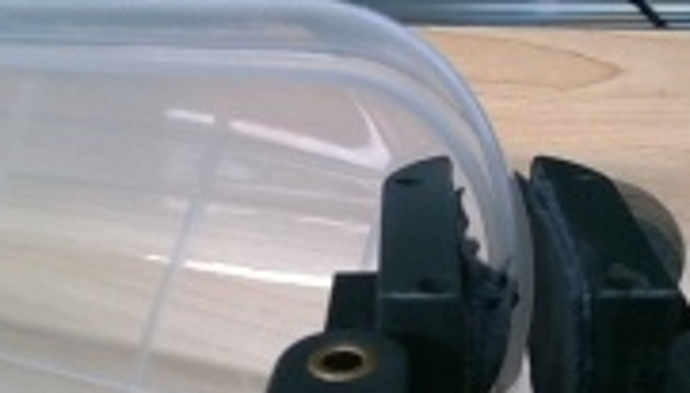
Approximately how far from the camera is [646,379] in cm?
7.6

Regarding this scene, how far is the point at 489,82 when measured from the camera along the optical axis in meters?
0.276

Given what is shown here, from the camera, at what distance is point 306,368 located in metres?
0.071

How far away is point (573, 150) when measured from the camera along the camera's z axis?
24.9cm

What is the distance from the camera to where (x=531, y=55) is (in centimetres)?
27.5

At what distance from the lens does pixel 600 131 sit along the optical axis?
0.249 meters

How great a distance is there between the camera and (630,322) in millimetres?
75

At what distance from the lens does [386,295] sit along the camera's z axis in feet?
0.255

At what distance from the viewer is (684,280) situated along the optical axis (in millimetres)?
214
